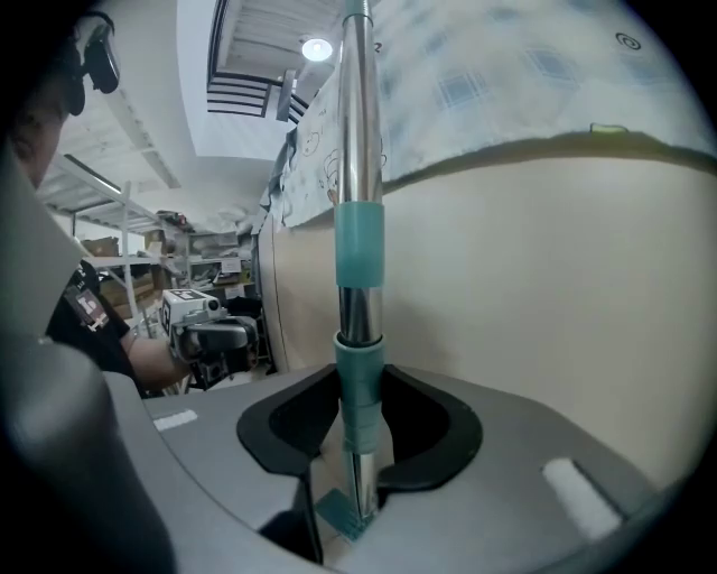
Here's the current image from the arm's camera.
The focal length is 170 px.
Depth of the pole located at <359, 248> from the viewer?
3.6 inches

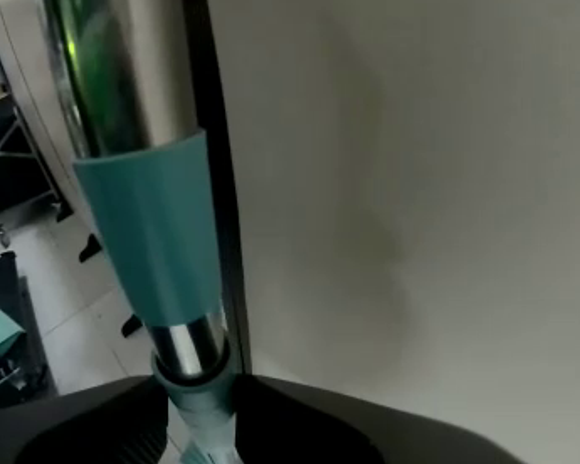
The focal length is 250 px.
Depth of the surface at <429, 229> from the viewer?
3.2 inches

